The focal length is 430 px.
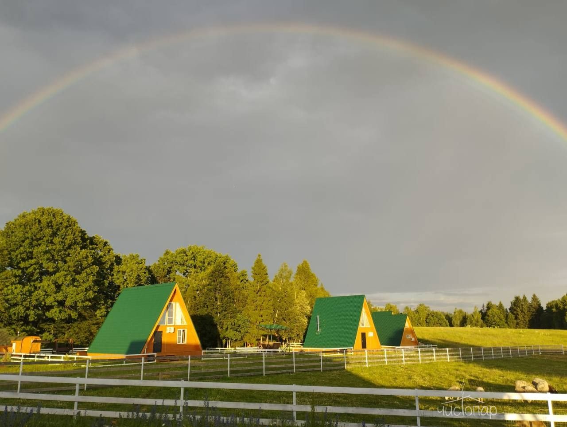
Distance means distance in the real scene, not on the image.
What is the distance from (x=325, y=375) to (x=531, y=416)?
735 inches

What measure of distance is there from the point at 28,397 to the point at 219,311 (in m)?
48.0

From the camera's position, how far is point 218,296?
5859cm

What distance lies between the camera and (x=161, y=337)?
37.7 metres

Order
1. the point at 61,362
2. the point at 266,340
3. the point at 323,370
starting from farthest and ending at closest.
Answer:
1. the point at 266,340
2. the point at 61,362
3. the point at 323,370

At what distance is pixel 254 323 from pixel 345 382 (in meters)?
42.0

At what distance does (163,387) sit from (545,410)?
608 inches

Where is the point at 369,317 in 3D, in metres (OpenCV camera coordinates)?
(9.50, 11.43, 47.75)

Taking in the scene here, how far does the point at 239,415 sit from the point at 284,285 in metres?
68.2

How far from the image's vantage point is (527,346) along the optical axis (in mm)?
55969

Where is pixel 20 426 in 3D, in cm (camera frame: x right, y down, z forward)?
(-463, 375, 762)

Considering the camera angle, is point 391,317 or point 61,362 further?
point 391,317

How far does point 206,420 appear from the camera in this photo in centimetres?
767

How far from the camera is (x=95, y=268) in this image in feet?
186

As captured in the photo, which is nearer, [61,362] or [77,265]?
[61,362]

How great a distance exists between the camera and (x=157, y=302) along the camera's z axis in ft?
126

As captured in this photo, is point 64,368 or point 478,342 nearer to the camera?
point 64,368

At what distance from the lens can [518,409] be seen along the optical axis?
14789 mm

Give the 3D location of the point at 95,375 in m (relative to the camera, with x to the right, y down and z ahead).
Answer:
(-10.13, 8.69, 23.27)

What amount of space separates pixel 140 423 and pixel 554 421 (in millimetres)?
8107

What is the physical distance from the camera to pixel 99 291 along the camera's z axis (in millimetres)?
62938

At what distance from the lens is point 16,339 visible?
48.2 meters

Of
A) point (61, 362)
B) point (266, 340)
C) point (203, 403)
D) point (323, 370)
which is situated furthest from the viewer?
point (266, 340)
